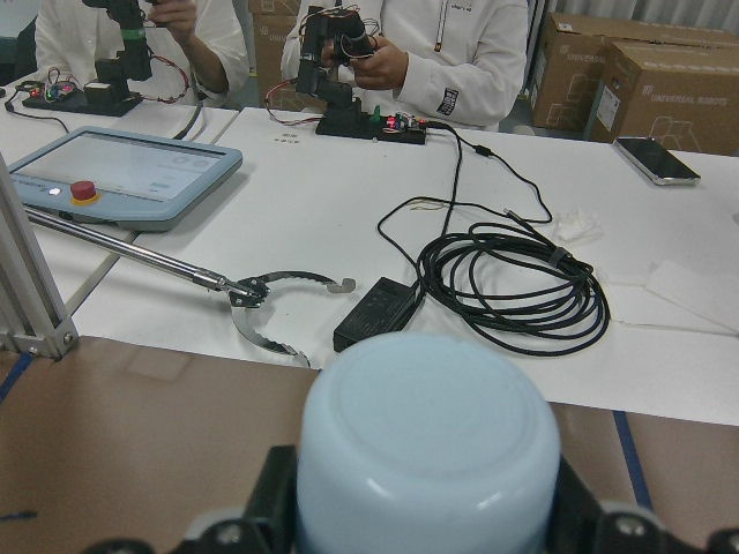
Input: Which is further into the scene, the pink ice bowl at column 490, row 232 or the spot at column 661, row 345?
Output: I don't see any pink ice bowl in this image.
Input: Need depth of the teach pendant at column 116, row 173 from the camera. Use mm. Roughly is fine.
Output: That's 768 millimetres.
